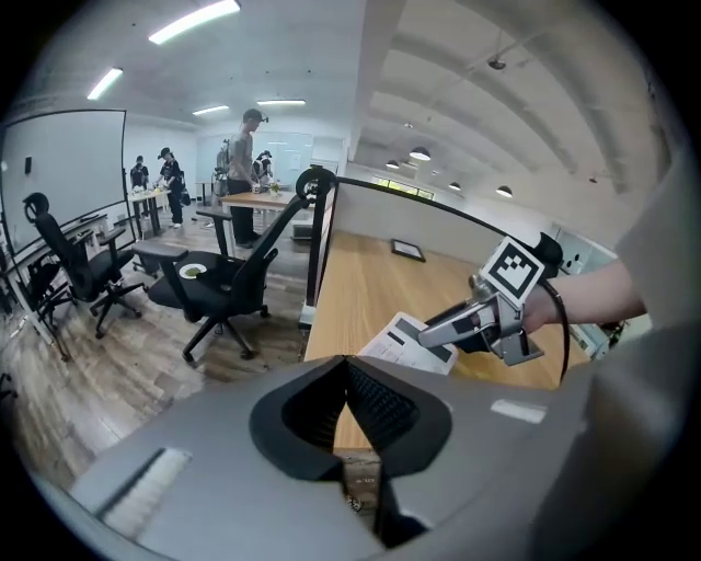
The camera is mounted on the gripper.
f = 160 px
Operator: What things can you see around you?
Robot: I can see wooden desks, office chairs, a whiteboard, several people, ceiling lights, a small dark-framed object and another gripper with a black-and-white marker.
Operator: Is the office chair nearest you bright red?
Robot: No, it's black.
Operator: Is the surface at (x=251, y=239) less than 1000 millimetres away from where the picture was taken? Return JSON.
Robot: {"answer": false}
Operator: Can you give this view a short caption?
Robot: Gripper work at an office desk
